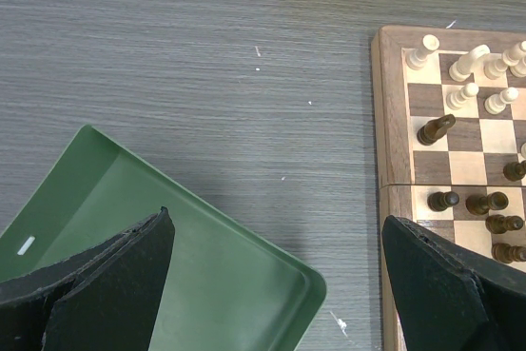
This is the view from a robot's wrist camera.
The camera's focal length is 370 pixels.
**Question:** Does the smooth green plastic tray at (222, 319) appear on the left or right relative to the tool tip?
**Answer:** left

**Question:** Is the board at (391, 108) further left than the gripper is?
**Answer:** no

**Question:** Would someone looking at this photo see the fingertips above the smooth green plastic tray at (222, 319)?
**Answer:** yes

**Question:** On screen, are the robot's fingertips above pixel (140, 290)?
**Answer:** yes

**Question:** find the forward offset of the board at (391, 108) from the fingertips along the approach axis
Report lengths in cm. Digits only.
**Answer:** 15.8

